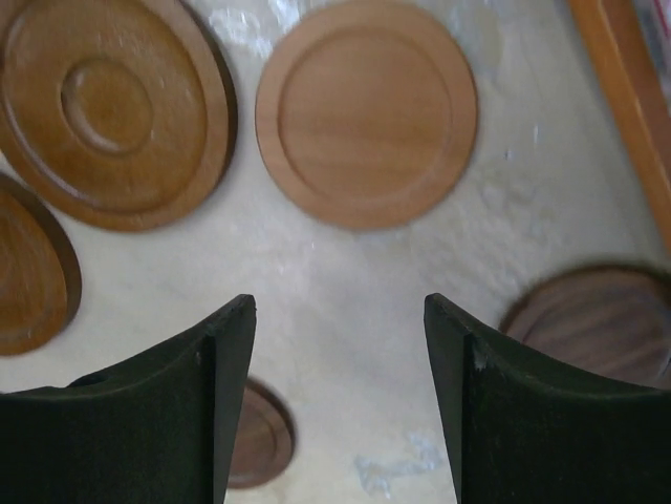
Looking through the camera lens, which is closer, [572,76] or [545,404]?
[545,404]

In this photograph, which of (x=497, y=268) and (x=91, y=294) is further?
(x=91, y=294)

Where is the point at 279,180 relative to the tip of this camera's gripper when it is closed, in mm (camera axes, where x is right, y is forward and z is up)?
(-26, 28, 49)

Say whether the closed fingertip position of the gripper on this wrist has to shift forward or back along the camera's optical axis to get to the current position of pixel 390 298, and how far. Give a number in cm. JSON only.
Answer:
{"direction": "forward", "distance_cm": 5.3}

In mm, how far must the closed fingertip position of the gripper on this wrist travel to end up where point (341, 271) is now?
50

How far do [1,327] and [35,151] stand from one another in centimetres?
10.6

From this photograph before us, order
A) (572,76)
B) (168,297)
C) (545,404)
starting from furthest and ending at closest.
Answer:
(168,297) → (572,76) → (545,404)

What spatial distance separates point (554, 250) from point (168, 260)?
0.605 ft

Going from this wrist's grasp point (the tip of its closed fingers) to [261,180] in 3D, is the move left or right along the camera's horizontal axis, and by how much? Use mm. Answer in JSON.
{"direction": "left", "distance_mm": 35}

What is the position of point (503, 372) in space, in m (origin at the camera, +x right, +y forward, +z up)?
(0.031, 0.079, -0.022)

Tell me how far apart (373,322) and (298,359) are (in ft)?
0.155

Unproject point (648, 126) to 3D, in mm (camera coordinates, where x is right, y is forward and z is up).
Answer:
(103, 137, 44)

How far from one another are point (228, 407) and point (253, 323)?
36 mm

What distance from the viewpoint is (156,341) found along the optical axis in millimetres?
226

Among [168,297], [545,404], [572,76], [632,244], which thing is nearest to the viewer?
[545,404]

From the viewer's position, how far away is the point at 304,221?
191mm

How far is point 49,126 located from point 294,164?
10.9 cm

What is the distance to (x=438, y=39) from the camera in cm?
15.3

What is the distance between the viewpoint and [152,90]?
0.549ft

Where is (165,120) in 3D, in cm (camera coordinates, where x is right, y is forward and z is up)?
(-7.4, 17.1, 5.7)

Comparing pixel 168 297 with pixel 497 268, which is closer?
pixel 497 268

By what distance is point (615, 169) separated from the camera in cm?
16.9

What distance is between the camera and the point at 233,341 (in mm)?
119

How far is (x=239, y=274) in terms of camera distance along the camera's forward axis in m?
0.205

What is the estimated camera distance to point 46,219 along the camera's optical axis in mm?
199

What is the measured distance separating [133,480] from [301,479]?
0.215 meters

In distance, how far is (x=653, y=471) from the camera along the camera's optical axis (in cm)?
4.5
